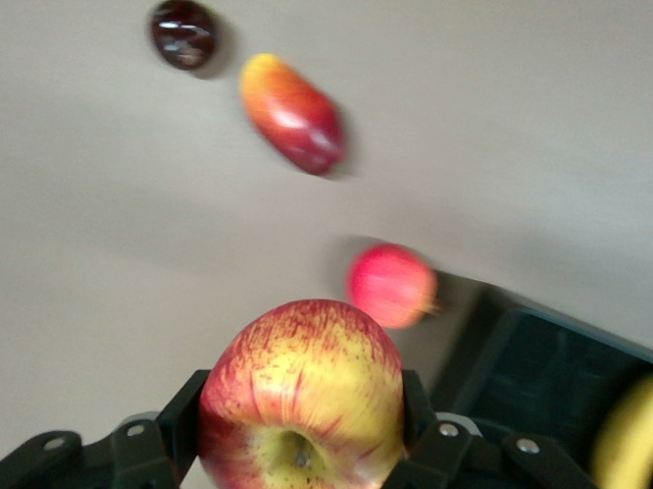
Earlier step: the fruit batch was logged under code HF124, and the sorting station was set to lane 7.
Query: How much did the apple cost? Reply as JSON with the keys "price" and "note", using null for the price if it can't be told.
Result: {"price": null, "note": "The photo does not show what the apple cost."}
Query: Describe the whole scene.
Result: A red and yellow apple sits between the black fingers of a gripper, above a plain pale surface. Farther up are a round pinkish-red fruit, an oblong red and yellow fruit and a dark, shiny oval fruit. A dark container is at the lower right, with something yellow partly in view there.
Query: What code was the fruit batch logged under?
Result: Batch code HF124
Query: which is deeper the apple at (x=302, y=392) or the mango-like fruit at (x=292, y=112)
Result: the mango-like fruit
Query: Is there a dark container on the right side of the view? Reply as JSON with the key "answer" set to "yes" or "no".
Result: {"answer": "yes"}
Query: 30 inches — is the round fruit at (x=389, y=285) closer than that to the camera?
Result: yep
